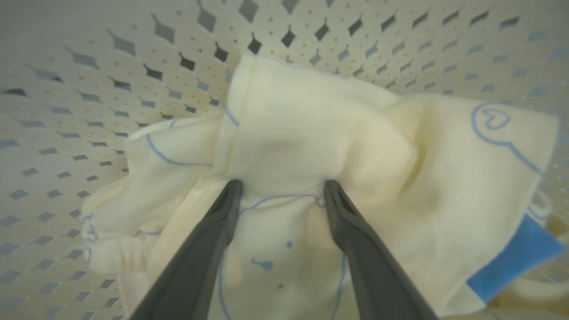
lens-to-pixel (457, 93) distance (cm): 14.6
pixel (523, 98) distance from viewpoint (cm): 15.4
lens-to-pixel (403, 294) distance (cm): 5.6
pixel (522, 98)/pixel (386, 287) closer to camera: pixel (386, 287)
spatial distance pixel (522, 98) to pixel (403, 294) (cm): 19.4
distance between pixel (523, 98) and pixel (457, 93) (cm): 6.2
